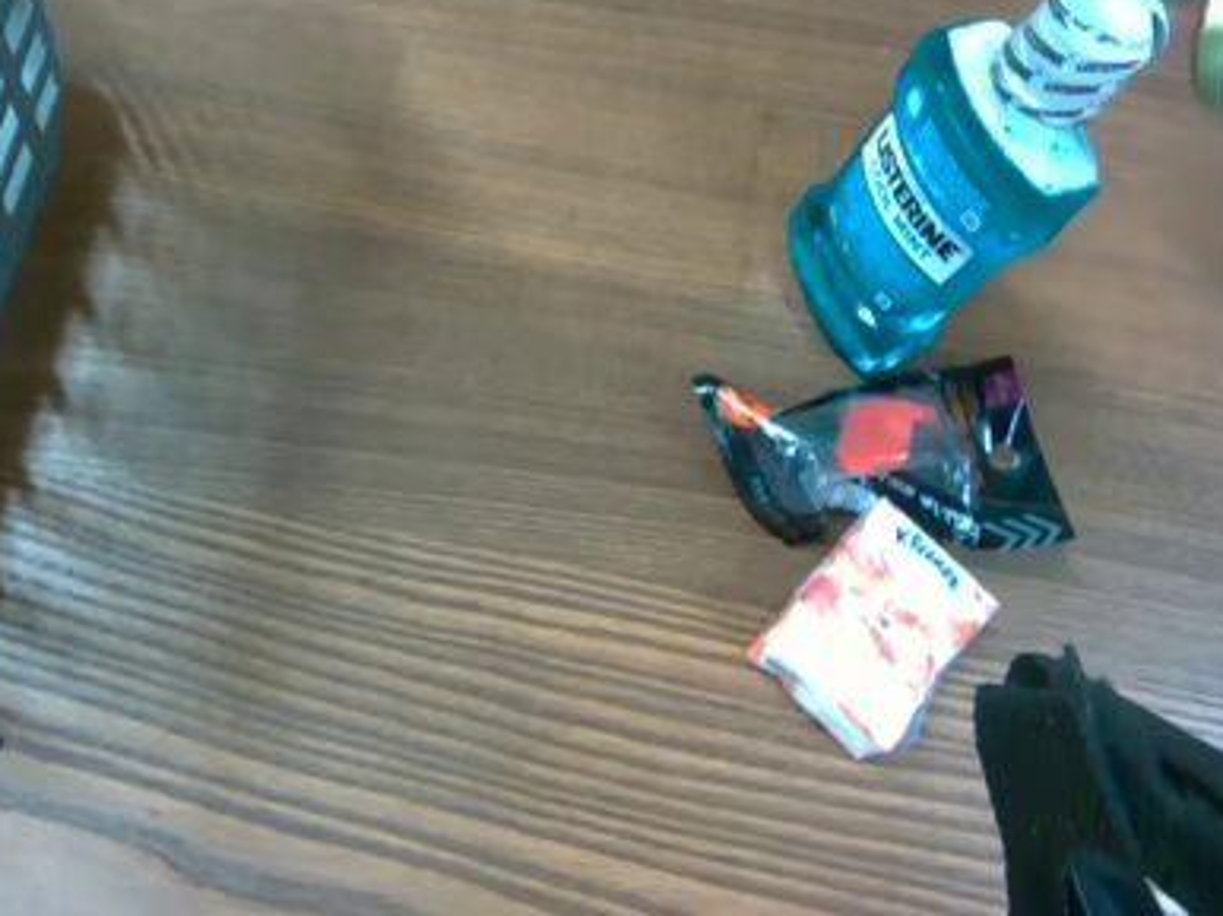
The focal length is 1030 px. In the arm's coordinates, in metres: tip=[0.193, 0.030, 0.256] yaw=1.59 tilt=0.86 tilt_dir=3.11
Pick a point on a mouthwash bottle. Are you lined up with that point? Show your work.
Mouthwash bottle: at (967, 175)
Where the gripper would land if lowered straight down: (420, 767)
Gap right in the picture ≈ 0.161 m
Gap up in the picture ≈ 0.169 m
Picture right, in the arm's axes = (cos(yaw), sin(yaw)) = (cos(1.59), sin(1.59)) = (-0.019, 1.000)
Picture up, in the arm's axes = (-sin(yaw), cos(yaw)) = (-1.000, -0.019)
Move = gap right * picture right + gap up * picture up = 0.161 * (-0.019, 1.000) + 0.169 * (-1.000, -0.019) = (-0.172, 0.158) m
Goal = tip + move = (0.193, 0.030) + (-0.172, 0.158) = (0.021, 0.188) m
Length of the move = sqrt((-0.172)^2 + 0.158^2) = 0.234 m
Lined up (within 0.02 m)? 0.234 >= 0.02, so no
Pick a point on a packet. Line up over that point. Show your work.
Packet: at (917, 442)
Where the gripper would land if lowered straight down: (420, 767)
Gap right in the picture ≈ 0.179 m
Gap up in the picture ≈ 0.114 m
Picture right, in the arm's axes = (cos(yaw), sin(yaw)) = (cos(1.59), sin(1.59)) = (-0.019, 1.000)
Picture up, in the arm's axes = (-sin(yaw), cos(yaw)) = (-1.000, -0.019)
Move = gap right * picture right + gap up * picture up = 0.179 * (-0.019, 1.000) + 0.114 * (-1.000, -0.019) = (-0.117, 0.177) m
Goal = tip + move = (0.193, 0.030) + (-0.117, 0.177) = (0.076, 0.207) m
Length of the move = sqrt((-0.117)^2 + 0.177^2) = 0.212 m
Lined up to begin with (within 0.02 m)? 0.212 >= 0.02, so no
